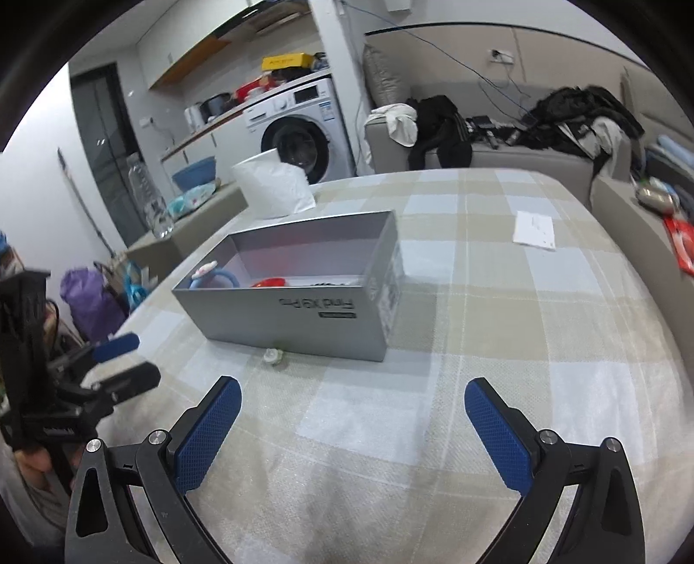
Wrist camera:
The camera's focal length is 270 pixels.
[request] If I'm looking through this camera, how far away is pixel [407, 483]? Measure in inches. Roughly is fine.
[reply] 4 in or so.
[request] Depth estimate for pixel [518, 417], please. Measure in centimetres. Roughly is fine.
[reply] That's 7 cm.
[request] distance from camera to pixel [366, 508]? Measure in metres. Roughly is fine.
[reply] Close to 0.10 m.
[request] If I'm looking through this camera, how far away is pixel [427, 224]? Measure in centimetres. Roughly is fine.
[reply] Roughly 30 cm from the viewpoint.
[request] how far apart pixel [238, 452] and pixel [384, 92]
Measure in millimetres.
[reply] Straight line: 1558 mm.
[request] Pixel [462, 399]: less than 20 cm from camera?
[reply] Yes.
